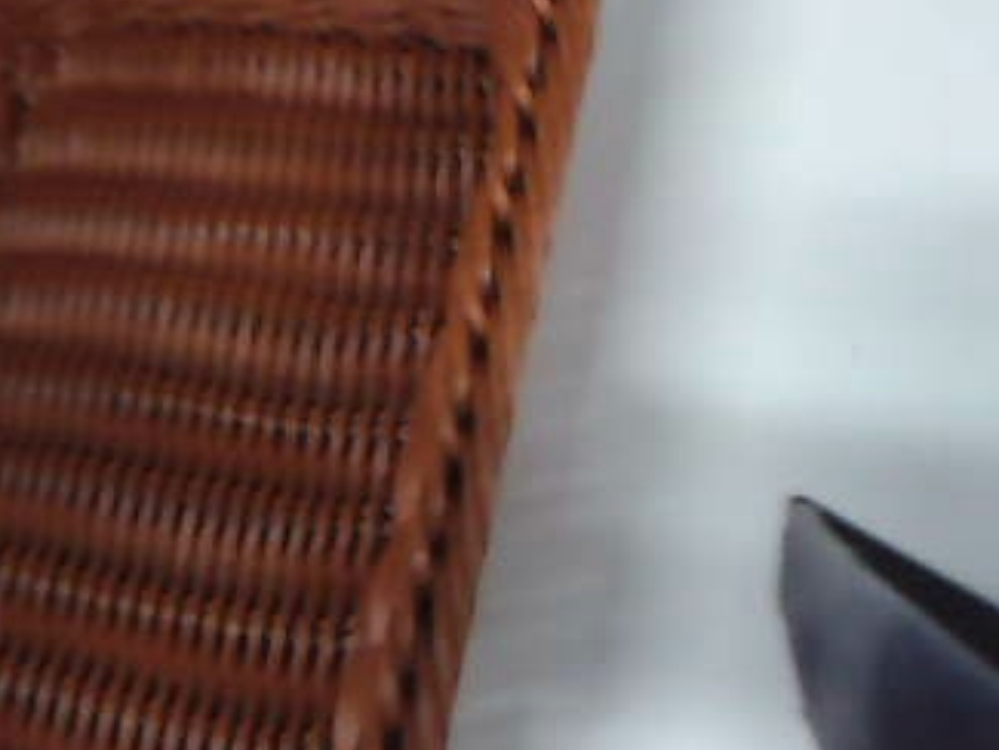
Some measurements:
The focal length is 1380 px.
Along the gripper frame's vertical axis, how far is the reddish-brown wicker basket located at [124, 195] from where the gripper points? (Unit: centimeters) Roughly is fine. down: 4 cm
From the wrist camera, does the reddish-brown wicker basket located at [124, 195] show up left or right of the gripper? left
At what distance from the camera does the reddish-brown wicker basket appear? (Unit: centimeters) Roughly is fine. 34 cm
